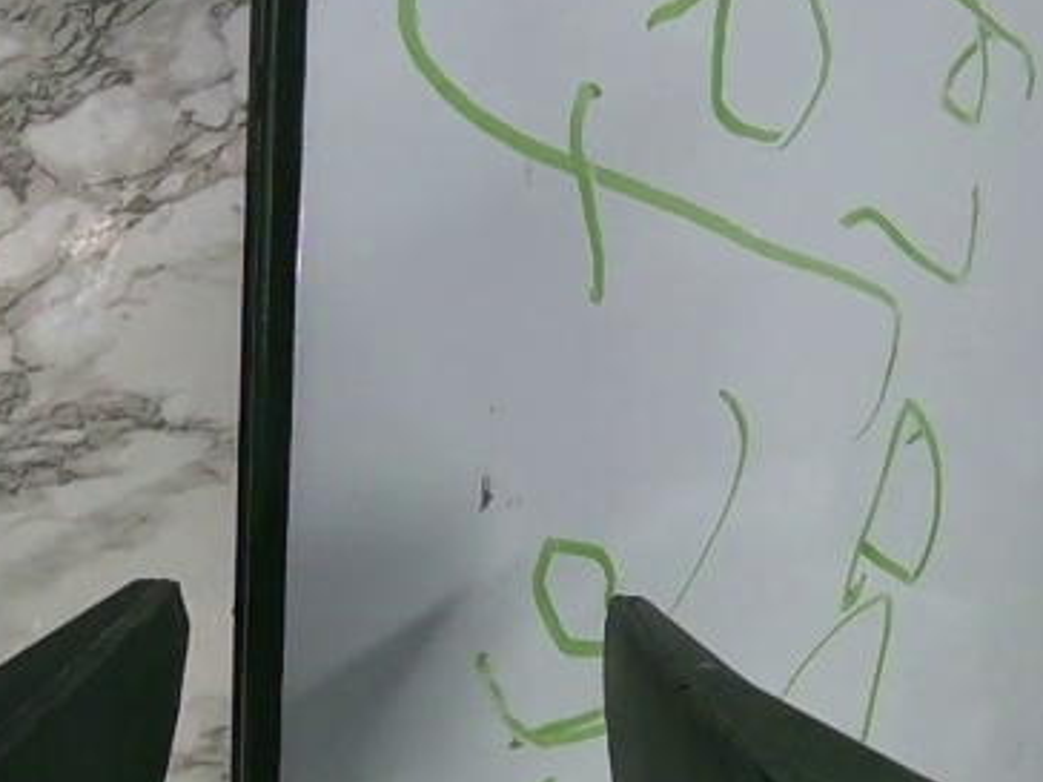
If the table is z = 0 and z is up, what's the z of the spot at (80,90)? Its height is 0.0cm.
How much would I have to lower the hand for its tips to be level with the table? The tips are 18.2cm up.
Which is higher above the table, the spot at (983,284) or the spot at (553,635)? The spot at (553,635) is higher.
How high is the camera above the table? The camera is at 32.1cm.
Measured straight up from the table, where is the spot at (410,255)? It's 16.1cm up.
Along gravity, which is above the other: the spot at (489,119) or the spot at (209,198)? It's the spot at (489,119).
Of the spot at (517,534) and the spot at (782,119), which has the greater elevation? It's the spot at (517,534).
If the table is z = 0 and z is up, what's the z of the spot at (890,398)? Its height is 10.3cm.
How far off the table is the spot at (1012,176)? It's 8.3cm up.
